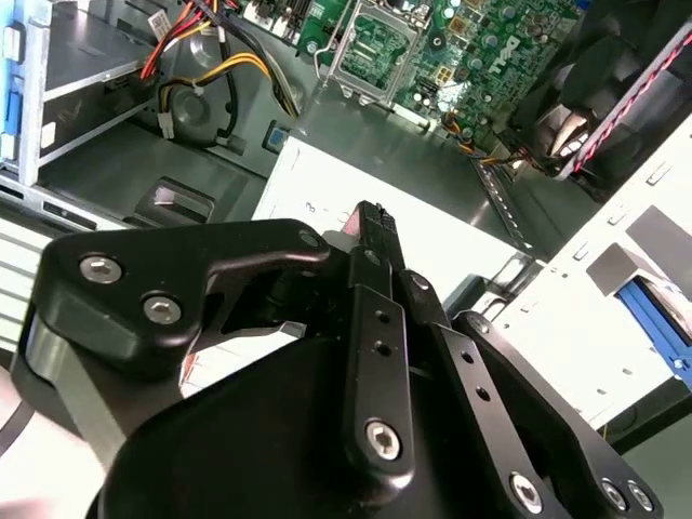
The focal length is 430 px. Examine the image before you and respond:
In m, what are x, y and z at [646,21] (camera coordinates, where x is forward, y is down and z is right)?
(0.193, -0.108, 0.138)

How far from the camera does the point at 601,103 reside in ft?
0.657

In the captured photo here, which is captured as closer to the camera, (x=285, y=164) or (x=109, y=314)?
(x=109, y=314)

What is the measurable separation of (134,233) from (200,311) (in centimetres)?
2.4

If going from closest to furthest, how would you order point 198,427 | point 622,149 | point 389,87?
1. point 198,427
2. point 622,149
3. point 389,87

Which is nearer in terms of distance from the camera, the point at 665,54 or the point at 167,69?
the point at 665,54

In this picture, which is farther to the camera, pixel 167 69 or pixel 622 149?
pixel 167 69

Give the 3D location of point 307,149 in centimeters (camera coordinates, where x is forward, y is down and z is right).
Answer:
(19.8, -5.0, -1.7)

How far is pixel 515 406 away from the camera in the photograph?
101mm

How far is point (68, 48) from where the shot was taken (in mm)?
246

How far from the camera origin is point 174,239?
0.291 feet

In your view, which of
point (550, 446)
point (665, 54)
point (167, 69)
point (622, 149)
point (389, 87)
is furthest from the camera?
point (167, 69)

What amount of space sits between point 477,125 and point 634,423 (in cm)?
200.0

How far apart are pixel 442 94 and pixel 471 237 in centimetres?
14.3

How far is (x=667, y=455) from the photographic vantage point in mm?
1713

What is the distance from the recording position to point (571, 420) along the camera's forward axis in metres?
0.093

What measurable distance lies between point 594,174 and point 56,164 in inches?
11.87

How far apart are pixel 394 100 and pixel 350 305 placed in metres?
0.256

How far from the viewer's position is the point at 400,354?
0.278ft

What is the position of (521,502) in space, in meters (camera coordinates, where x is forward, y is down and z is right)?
(0.063, 0.037, 0.026)

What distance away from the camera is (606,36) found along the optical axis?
0.215m

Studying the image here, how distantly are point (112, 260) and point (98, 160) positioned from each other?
0.253m

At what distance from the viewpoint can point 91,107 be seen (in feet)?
0.801
